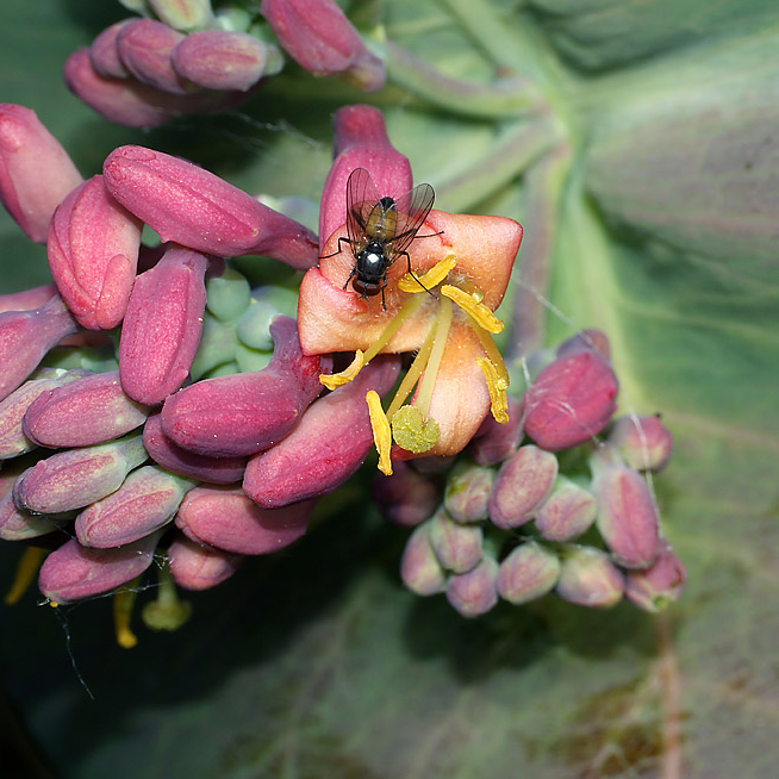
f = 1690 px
Operator: Quick check: how far is the fly seen at <379, 230> from the cluster of buds seen at <544, 500>? Round it. Don't use digits.
Robot: Two centimetres.
Operator: distance from camera to the fly? Round it. Don't use digits.
Robot: Ten centimetres.
Operator: From the camera's point of view, which is nearer: the surface at <711, 392> or the cluster of buds seen at <544, 500>?
Robot: The cluster of buds seen at <544, 500>.
Operator: Less than 5 centimetres from the camera: is that where the magenta bud seen at <204, 210> is?
Robot: No.
Operator: Find which of the surface at <722, 223> and the yellow anther seen at <380, 431> lies farther from the camera.
Robot: The surface at <722, 223>.
Operator: Calculate the distance from the yellow anther seen at <380, 431> to the surface at <711, 392>. Round it. Don't use digits.
Robot: Four centimetres.
